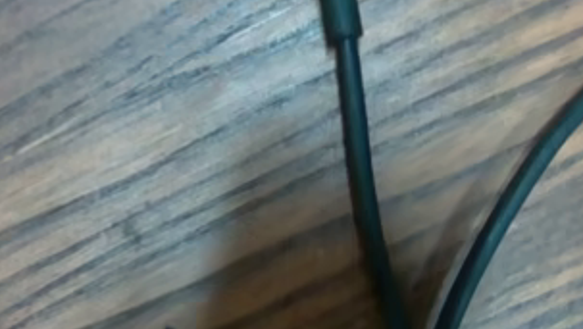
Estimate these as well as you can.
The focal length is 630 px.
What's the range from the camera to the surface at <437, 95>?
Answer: 117 mm
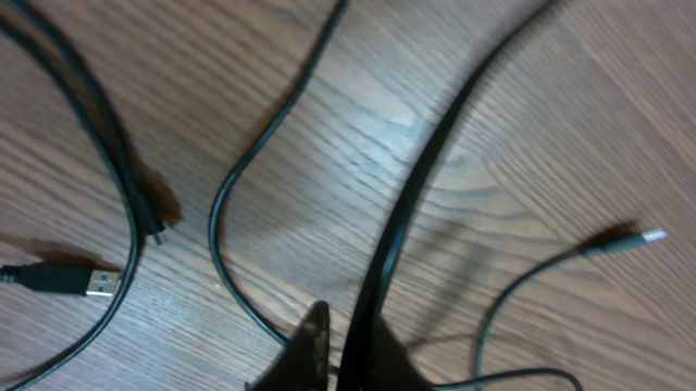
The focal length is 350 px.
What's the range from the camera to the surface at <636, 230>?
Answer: 242 mm
